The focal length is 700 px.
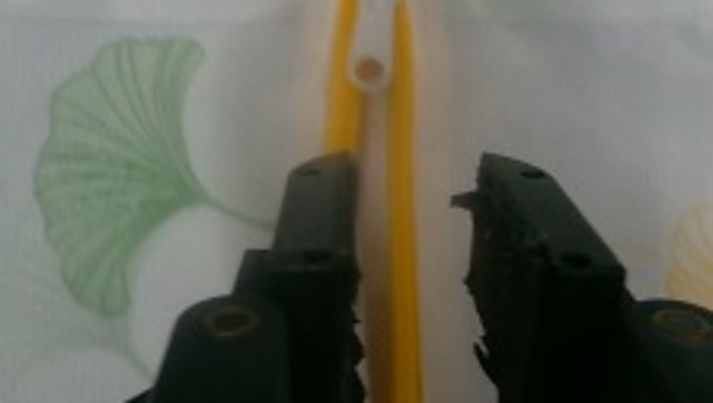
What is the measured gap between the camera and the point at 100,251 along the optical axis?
138 millimetres

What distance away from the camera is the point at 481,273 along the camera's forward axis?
4.03 inches

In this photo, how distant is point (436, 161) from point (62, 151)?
0.250ft

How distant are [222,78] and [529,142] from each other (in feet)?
0.215

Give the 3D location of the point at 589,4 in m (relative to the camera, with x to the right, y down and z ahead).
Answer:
(0.052, -0.044, 0.156)

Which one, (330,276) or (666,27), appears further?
(666,27)

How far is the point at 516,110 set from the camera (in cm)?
14.8

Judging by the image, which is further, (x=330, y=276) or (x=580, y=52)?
(x=580, y=52)

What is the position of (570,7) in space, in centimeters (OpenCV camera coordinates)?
(4.8, -4.3, 15.5)

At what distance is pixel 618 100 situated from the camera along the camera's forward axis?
15.5 cm

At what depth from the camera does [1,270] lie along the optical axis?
14.0 cm

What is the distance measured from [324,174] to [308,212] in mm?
12

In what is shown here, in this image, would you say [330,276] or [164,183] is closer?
[330,276]

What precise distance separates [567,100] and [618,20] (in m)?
0.024

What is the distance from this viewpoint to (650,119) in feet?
0.515

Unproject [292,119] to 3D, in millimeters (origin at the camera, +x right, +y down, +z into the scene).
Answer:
(-12, -15, 128)

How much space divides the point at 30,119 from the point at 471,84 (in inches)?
3.60

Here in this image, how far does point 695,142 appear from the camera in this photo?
6.23 inches

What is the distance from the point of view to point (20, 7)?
0.141 m

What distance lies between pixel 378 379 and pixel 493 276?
4.3 centimetres

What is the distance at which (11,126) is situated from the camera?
0.140 meters
